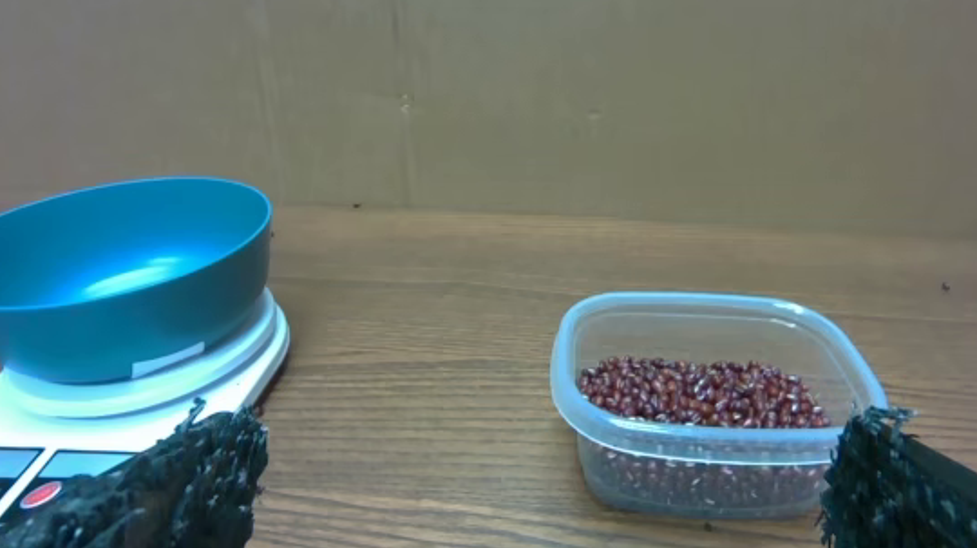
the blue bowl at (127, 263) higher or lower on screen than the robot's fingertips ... higher
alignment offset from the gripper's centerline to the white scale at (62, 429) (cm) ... left by 26.0, then down by 15.0
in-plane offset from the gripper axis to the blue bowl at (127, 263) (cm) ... left by 29.7, then down by 11.5
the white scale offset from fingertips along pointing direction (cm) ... 16.3
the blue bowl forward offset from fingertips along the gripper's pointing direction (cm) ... 28.4
